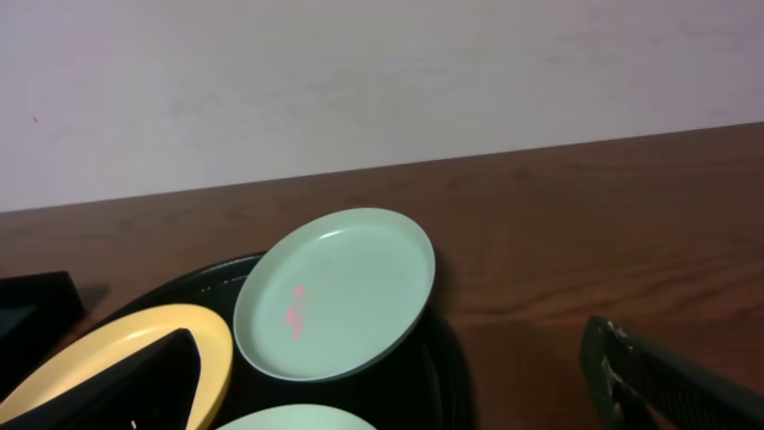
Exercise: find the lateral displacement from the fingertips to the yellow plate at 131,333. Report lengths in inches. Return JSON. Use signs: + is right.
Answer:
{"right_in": -9.1}
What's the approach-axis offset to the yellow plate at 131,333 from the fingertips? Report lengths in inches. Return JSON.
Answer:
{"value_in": 8.1}
